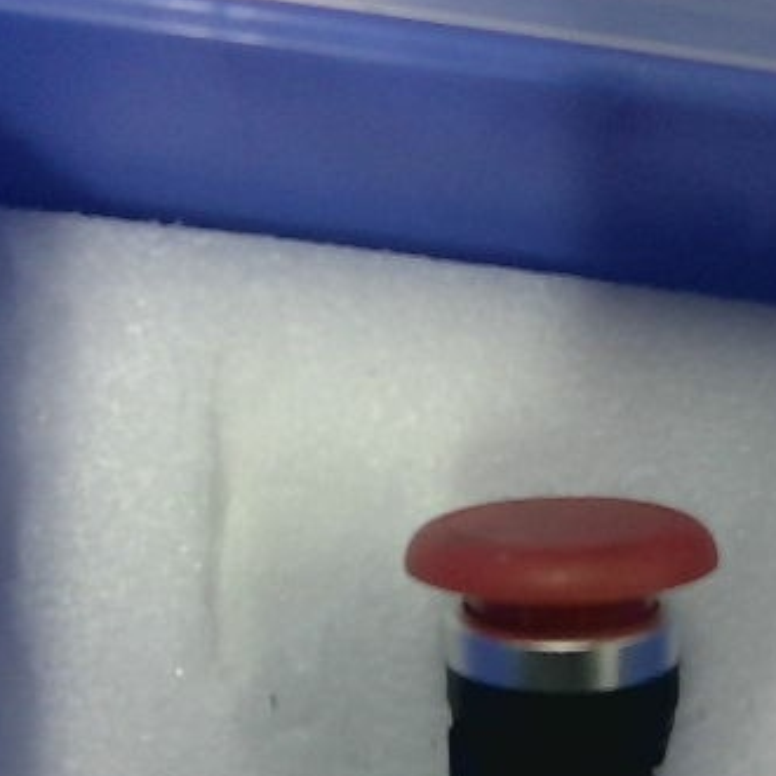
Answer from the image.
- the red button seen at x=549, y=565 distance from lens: 5in
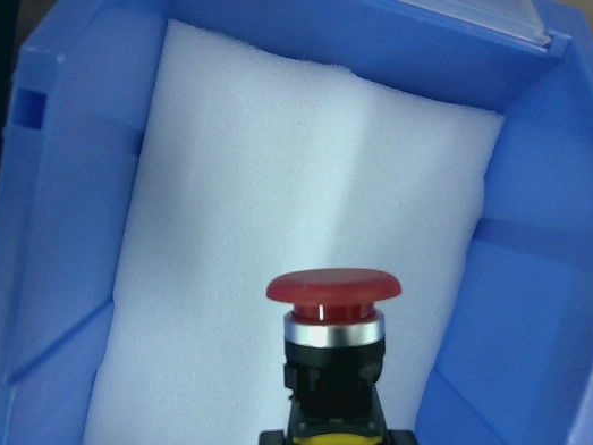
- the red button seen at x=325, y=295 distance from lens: 6in
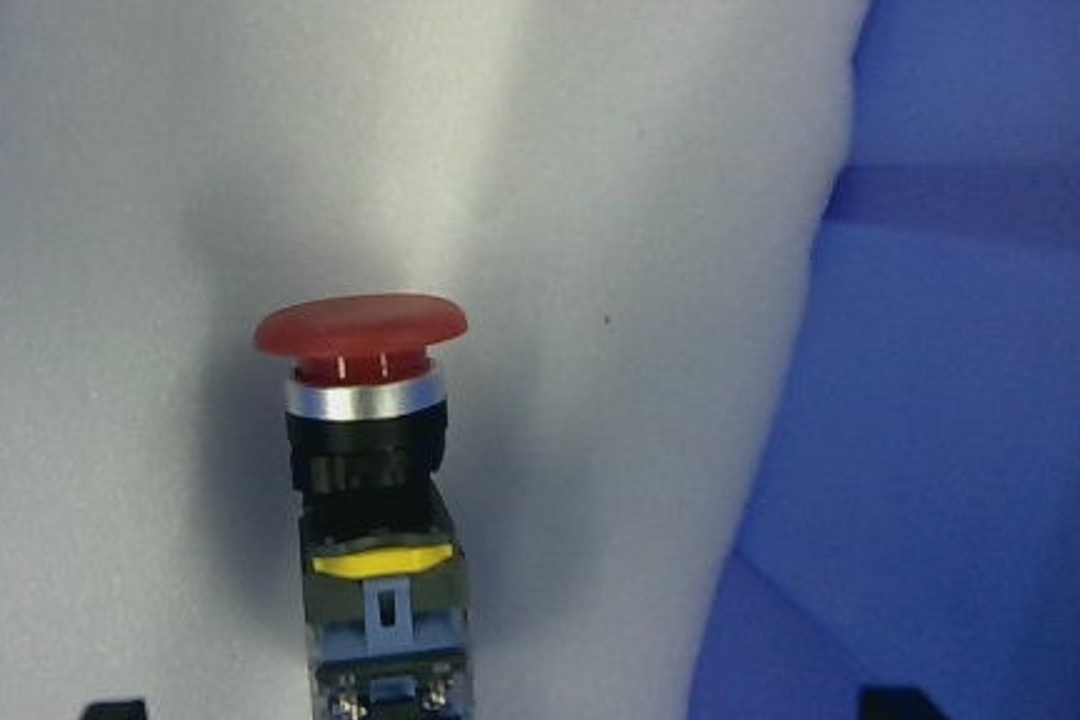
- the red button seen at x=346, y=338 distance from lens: 8in
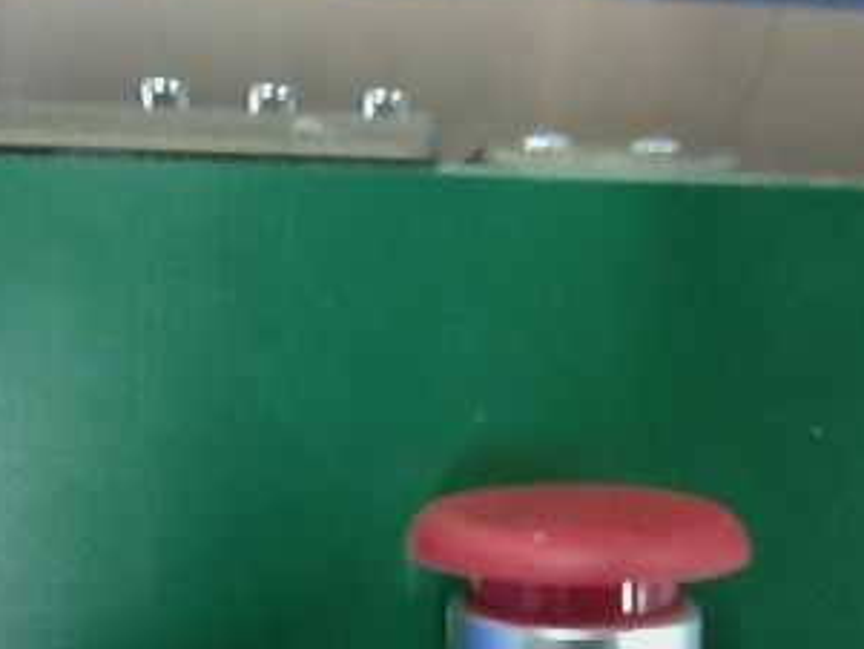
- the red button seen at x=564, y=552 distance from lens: 6in
